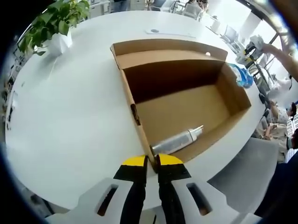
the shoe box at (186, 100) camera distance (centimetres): 23.4
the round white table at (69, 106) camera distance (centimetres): 18.7
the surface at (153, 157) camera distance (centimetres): 10.2
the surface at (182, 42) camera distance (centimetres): 27.9
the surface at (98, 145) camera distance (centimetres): 17.3
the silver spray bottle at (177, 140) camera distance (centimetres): 17.1
